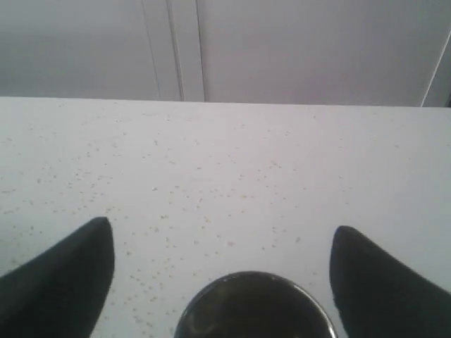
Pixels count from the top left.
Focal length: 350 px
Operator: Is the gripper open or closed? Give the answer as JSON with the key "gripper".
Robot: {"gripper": "open"}
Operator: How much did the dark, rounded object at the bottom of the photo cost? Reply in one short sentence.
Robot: I can't tell its price from the photo.
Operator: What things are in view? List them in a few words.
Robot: Two dark gripper fingers, a dark rounded object, a speckled white surface, a grey panelled background
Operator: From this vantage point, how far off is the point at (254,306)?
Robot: 175 millimeters
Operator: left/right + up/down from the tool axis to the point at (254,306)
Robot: right: 16 millimeters, down: 61 millimeters
